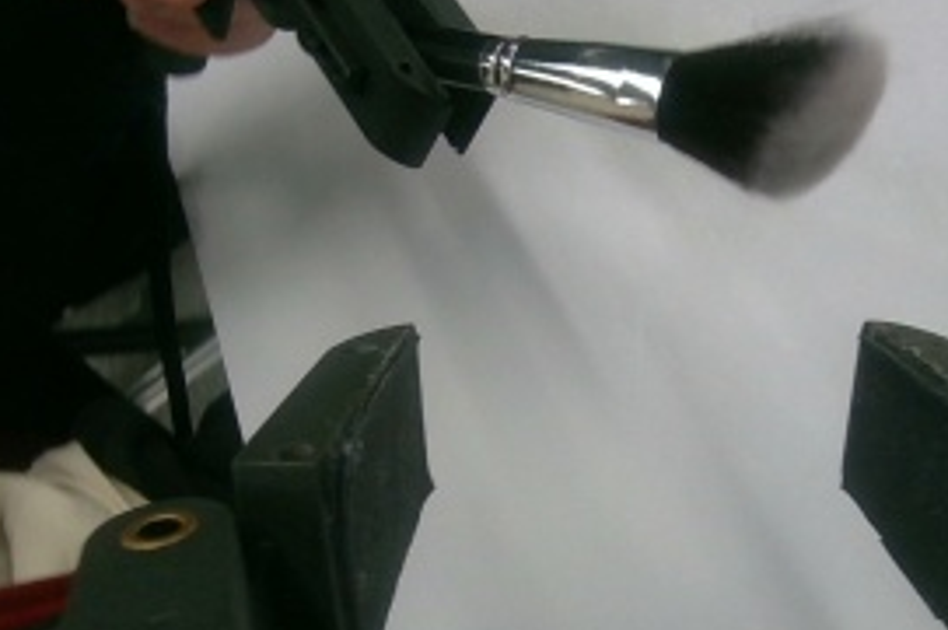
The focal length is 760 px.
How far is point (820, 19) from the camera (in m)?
0.251
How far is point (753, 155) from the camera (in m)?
0.118
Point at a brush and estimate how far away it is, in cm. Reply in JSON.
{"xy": [757, 103], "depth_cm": 11.4}
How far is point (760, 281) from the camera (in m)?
0.219
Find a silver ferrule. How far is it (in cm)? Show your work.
Pixel: (585, 78)
Edges: (565, 109), (580, 44)
Apparent span = √((580 − 565)² + (109 − 44)²) = 67 px
Actual span ≈ 1.2 cm
Depth = focal length × actual span ÷ apparent span = 760 × 1.2 ÷ 67 = 13.6 cm
